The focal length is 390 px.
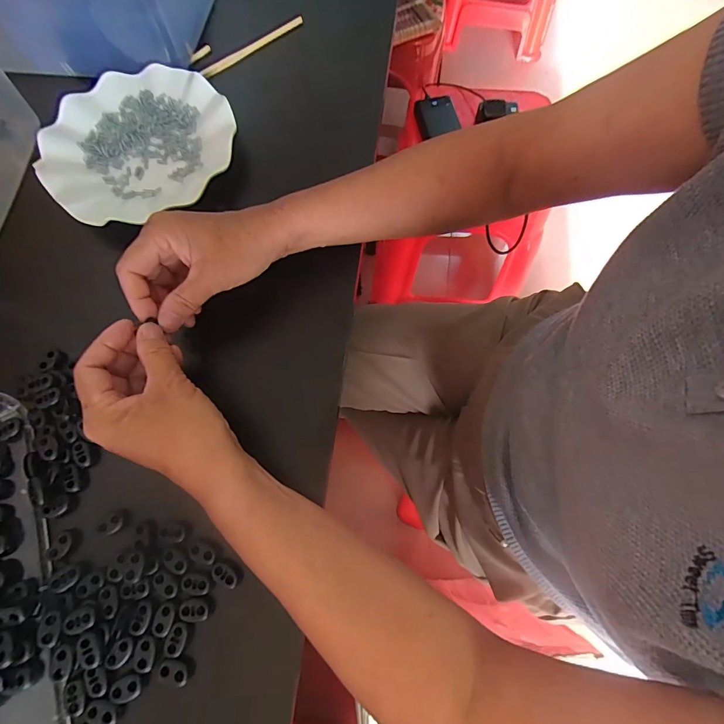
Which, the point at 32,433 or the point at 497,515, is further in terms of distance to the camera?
the point at 497,515

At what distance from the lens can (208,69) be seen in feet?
1.403

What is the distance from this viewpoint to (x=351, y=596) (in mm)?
225

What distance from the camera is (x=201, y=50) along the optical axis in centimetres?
43.2

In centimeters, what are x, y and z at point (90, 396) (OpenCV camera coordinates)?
(-17.2, 2.2, 24.4)

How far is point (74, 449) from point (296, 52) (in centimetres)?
49.0

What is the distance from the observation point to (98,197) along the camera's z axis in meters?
0.370

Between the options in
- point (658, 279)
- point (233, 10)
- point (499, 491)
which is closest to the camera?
point (658, 279)

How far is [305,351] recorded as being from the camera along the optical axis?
38.3 centimetres

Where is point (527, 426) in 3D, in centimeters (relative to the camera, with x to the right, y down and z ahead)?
(13.8, 5.3, 32.1)

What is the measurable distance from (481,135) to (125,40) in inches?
15.02

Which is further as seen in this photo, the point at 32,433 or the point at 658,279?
the point at 32,433

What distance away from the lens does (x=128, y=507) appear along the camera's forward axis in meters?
0.296

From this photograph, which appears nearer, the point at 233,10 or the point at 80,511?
the point at 80,511

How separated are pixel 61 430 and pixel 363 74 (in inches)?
21.65

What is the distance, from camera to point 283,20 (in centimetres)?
44.4

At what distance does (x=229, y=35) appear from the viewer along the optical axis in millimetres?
433

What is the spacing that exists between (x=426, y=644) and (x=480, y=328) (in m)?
0.335

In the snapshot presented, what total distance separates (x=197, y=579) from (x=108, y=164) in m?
0.395

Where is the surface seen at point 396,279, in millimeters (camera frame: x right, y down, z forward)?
(92, -217, 1014)

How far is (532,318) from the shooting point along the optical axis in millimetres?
434

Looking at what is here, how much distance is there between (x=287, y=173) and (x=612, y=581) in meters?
0.518

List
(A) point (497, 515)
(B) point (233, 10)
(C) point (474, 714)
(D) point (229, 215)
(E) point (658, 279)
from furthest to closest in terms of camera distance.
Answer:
(B) point (233, 10) > (A) point (497, 515) > (D) point (229, 215) > (E) point (658, 279) > (C) point (474, 714)
